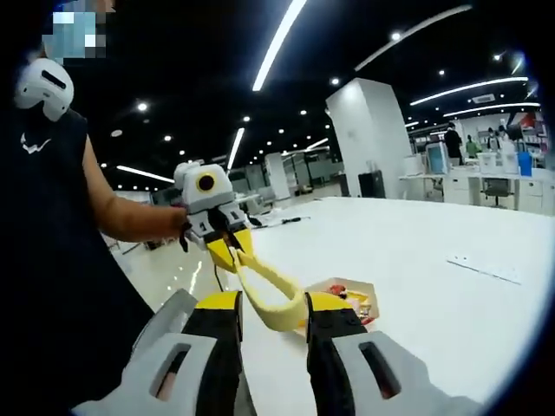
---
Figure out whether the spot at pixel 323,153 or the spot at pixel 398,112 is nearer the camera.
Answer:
The spot at pixel 398,112.
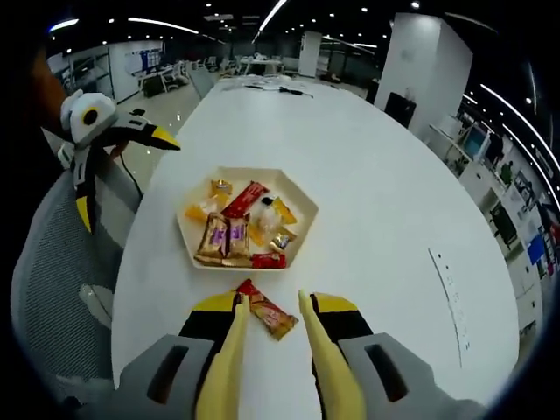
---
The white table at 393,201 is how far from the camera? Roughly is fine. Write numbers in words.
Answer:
Thirty-seven centimetres.
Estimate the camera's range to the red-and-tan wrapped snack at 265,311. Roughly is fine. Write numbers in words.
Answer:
Nineteen centimetres.
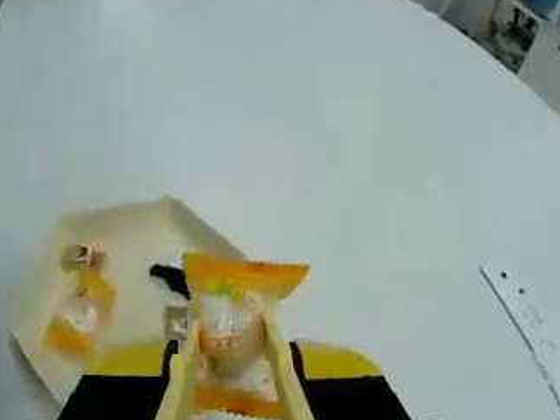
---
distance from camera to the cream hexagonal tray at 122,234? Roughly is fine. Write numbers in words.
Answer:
Thirty-three centimetres.
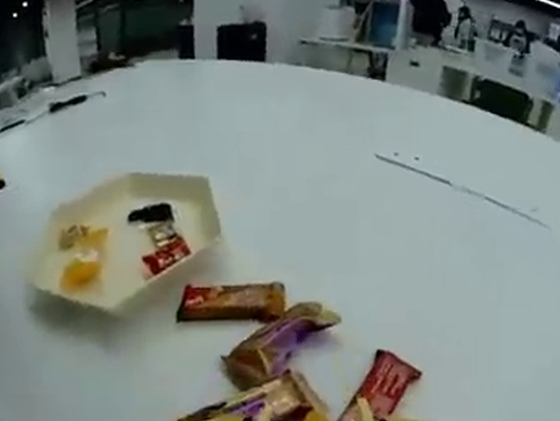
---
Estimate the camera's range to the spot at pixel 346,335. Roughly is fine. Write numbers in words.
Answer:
Twenty-four centimetres.
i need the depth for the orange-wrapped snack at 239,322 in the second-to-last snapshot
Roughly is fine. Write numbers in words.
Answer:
Thirteen centimetres.
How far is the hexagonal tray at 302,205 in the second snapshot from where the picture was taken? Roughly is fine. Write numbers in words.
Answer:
Thirty centimetres.
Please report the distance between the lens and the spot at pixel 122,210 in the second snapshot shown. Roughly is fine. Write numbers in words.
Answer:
Twenty-eight centimetres.
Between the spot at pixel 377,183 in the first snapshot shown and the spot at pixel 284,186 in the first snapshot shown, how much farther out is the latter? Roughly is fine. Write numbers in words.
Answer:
Three hundred thirty-four centimetres.
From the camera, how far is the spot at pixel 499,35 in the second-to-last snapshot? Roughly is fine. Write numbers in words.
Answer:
Two hundred fifty-two centimetres.
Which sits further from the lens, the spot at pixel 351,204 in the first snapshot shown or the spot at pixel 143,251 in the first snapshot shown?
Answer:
The spot at pixel 143,251 in the first snapshot shown.
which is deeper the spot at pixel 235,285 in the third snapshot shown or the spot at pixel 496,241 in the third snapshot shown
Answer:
The spot at pixel 496,241 in the third snapshot shown.
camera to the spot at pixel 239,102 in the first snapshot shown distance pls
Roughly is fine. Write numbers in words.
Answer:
Three hundred seven centimetres.
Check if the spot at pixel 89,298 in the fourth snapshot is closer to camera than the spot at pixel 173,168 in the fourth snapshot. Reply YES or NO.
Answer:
YES.
